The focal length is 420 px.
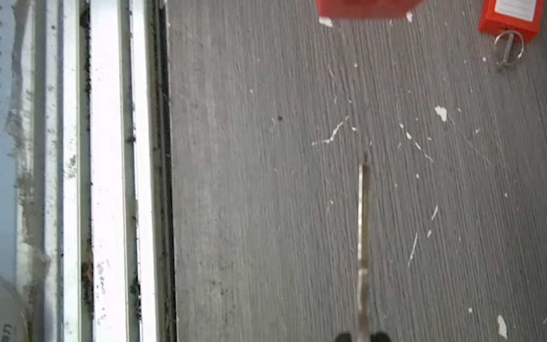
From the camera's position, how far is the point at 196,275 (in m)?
0.303

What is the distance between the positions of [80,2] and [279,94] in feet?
0.534

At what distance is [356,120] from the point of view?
0.288 meters

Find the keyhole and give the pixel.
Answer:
[364,0]

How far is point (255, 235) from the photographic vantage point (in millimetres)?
297

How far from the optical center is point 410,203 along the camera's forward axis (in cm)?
27.7

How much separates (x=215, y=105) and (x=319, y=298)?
0.468 ft

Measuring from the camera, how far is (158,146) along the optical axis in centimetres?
31.9

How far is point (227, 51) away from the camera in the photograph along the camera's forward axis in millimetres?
311

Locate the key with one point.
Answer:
[362,243]

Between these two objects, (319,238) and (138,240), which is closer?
(319,238)

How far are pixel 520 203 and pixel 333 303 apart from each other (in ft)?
0.460

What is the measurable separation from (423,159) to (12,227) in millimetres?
276

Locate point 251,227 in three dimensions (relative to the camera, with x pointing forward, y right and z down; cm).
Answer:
(29.8, -1.2, 3.4)

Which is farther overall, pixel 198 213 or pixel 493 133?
pixel 198 213

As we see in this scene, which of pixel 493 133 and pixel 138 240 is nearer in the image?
pixel 493 133

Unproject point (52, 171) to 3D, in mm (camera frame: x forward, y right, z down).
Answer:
(323, -143, -3)

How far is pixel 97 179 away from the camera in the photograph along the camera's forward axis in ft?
1.049

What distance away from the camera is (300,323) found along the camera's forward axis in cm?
28.7
